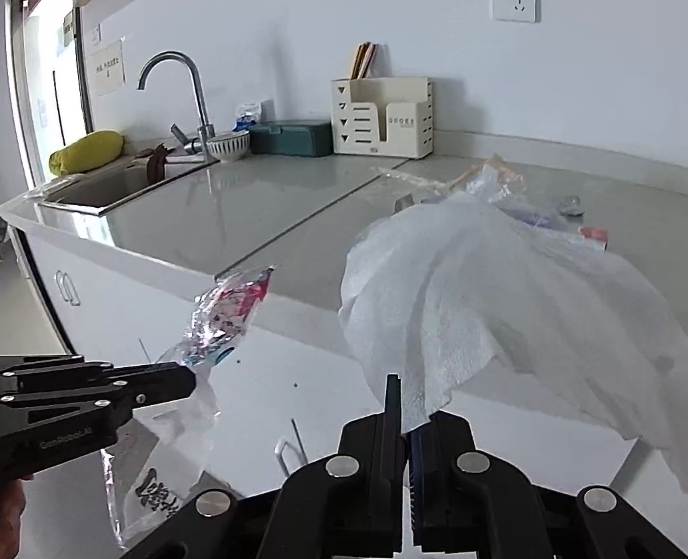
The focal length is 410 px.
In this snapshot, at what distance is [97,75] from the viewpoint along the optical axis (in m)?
1.406

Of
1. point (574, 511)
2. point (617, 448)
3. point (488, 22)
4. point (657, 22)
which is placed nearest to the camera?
point (574, 511)

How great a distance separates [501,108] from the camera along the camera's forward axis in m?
0.723

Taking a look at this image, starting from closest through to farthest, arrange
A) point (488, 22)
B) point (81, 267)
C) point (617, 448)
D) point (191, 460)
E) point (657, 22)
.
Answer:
point (191, 460), point (617, 448), point (657, 22), point (488, 22), point (81, 267)

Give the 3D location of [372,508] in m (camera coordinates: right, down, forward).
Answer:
(0.004, 0.042, 0.067)

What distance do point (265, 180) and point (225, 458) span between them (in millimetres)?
628

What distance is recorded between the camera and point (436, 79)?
765mm

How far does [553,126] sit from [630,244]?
35.9 cm

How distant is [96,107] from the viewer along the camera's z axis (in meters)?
1.521

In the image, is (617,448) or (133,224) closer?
(617,448)

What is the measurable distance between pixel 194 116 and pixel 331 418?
110.7 centimetres

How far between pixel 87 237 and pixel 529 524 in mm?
805

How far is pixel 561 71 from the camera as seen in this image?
0.619 metres

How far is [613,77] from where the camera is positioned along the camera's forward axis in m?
0.566

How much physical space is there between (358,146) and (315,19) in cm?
34.8

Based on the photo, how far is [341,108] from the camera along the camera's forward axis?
81.6cm

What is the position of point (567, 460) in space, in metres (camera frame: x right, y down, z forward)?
(0.203, 0.171, 0.313)

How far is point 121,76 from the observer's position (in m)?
1.320

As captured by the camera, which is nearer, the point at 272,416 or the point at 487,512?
the point at 487,512

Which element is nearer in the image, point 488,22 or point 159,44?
point 488,22

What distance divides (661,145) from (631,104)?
9.9 cm

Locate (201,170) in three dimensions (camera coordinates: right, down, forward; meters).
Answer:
(-0.352, -0.261, 0.936)

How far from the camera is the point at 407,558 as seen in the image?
0.693 metres
